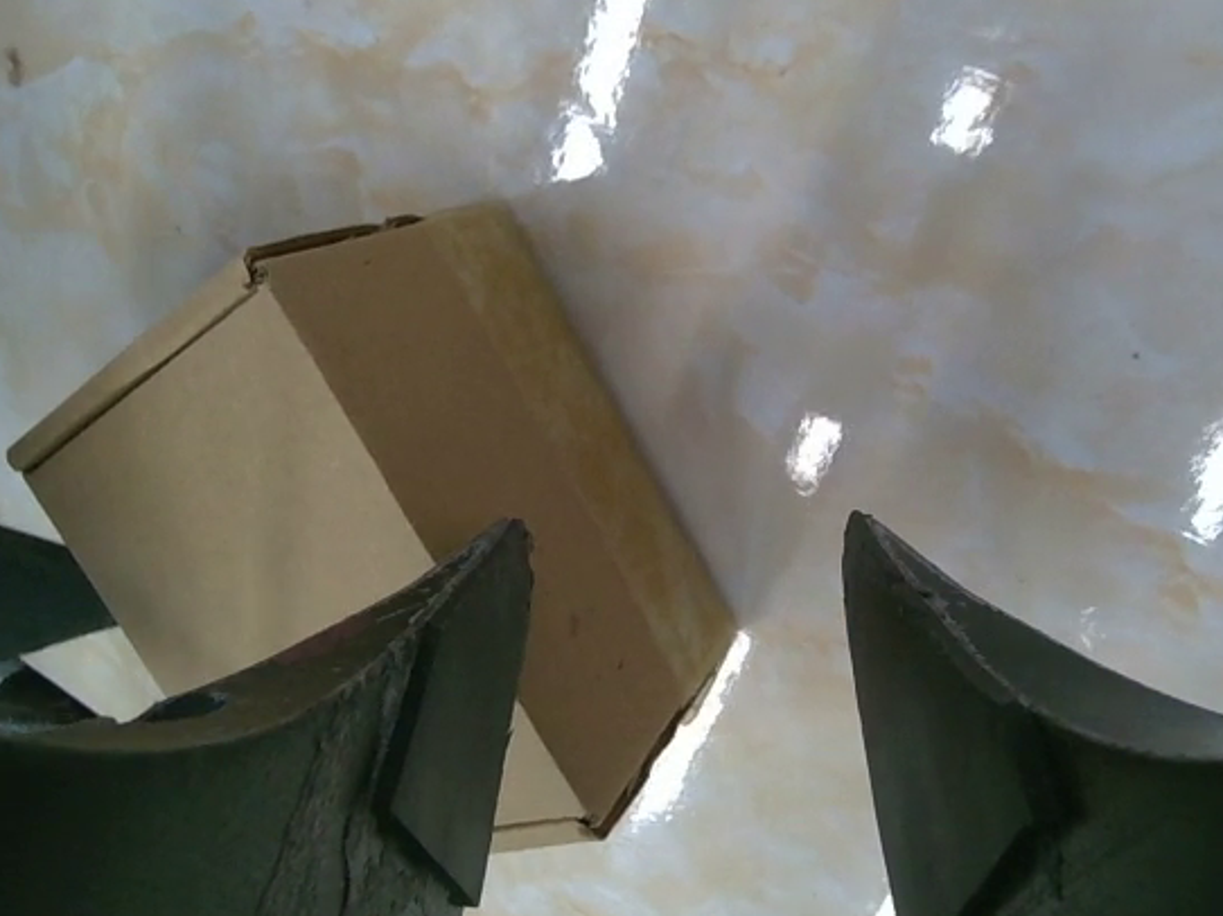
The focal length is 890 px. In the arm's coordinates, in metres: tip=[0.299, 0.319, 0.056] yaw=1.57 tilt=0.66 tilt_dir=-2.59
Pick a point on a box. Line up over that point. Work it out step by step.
Box: pixel (373, 391)
Going straight down, the gripper lands at: (766, 454)
Error right in the picture ≈ -0.049 m
Error up in the picture ≈ 0.024 m
Picture right, in the arm's axes = (cos(yaw), sin(yaw)) = (cos(1.57), sin(1.57)) = (0.001, 1.000)
Picture up, in the arm's axes = (-sin(yaw), cos(yaw)) = (-1.000, 0.001)
Move = error right × picture right + error up × picture up = -0.049 × (0.001, 1.000) + 0.024 × (-1.000, 0.001) = (-0.024, -0.049) m
Target = tip + move = (0.299, 0.319) + (-0.024, -0.049) = (0.275, 0.270) m
Distance to move = √((-0.024)² + (-0.049)²) = 0.055 m
Lined up before moving (within 0.02 m)? 0.055 ≥ 0.02, so no
